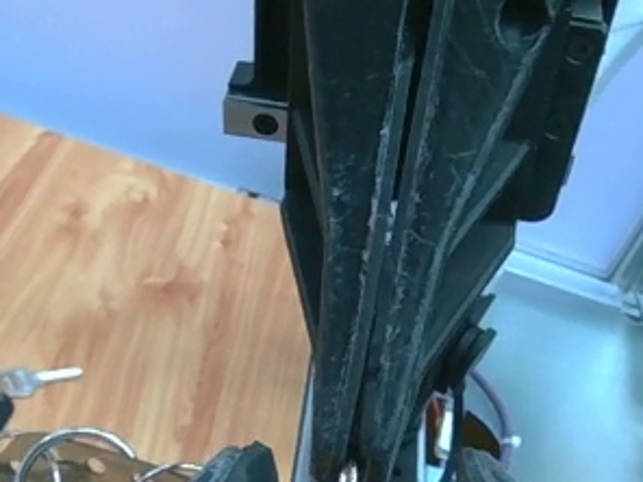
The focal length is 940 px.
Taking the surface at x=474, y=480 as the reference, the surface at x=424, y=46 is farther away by 29 mm.
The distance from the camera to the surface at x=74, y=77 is 875 mm.
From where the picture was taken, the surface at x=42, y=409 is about 582 mm away.
